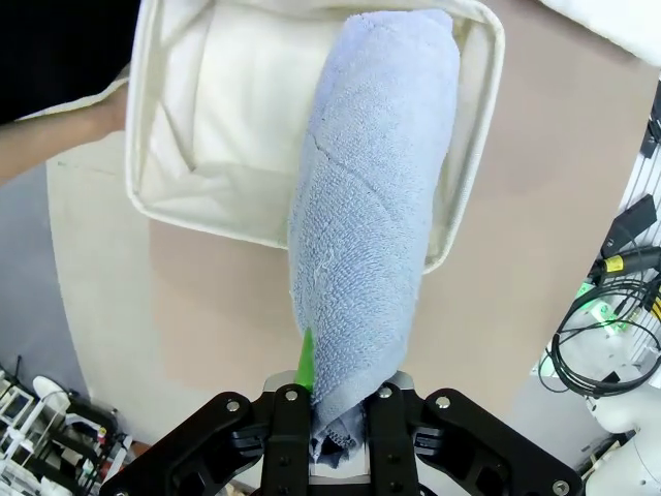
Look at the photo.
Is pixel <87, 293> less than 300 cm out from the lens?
Yes
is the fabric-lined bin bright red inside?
no, it's cream
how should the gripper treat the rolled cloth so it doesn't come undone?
keep a firm grip and move slowly
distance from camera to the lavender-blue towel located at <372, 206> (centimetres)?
14.0 cm
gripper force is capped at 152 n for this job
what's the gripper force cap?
152 n
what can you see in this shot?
a rolled towel, a fabric bin, a table, a person's arm, black cables and gripper jaws
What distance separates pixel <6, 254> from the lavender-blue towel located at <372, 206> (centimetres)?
240.6 cm
